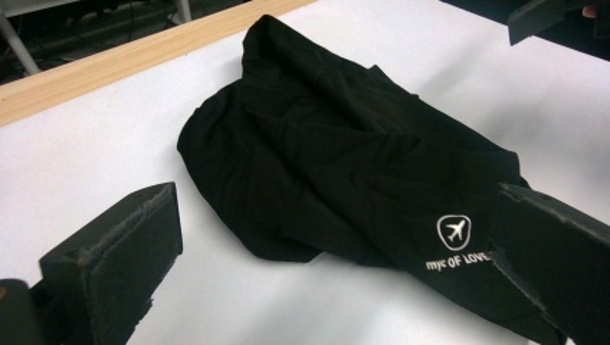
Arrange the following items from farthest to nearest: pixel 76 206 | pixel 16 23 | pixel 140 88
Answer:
pixel 16 23 > pixel 140 88 > pixel 76 206

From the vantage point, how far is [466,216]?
0.618 feet

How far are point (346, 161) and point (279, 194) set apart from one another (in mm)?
46

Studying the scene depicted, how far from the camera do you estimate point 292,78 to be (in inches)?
10.54

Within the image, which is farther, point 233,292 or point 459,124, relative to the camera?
point 459,124

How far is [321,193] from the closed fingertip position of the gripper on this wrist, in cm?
8.0

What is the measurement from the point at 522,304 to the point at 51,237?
28.3cm

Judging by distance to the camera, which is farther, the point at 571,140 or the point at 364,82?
the point at 571,140

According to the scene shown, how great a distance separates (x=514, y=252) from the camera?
77 mm

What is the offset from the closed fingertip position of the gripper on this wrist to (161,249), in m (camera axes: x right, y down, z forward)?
(-0.045, 0.012, -0.036)

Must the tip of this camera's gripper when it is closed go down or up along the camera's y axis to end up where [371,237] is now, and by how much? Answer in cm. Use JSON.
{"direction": "down", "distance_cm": 3.1}

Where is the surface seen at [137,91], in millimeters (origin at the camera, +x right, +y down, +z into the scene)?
(-157, -77, 291)

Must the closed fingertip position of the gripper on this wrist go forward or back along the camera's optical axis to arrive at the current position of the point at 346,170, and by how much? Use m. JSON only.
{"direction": "forward", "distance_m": 0.083}

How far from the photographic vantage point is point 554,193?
25.7cm

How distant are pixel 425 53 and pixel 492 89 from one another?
0.091 meters

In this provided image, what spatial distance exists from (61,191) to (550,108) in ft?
1.506

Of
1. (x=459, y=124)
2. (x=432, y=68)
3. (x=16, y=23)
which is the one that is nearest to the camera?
(x=459, y=124)

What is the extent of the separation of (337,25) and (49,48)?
5.466 ft

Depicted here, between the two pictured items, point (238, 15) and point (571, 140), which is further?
point (238, 15)

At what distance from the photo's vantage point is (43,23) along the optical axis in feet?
5.090

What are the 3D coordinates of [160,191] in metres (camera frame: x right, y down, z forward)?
(-0.037, 0.005, 0.080)

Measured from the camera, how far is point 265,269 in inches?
7.60

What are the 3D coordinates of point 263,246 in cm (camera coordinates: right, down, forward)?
(-2.5, 4.5, 19.0)

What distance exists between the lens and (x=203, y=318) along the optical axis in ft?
0.566

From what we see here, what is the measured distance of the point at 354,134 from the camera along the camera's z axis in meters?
0.200

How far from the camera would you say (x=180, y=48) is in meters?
0.385

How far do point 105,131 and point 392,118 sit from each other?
229mm
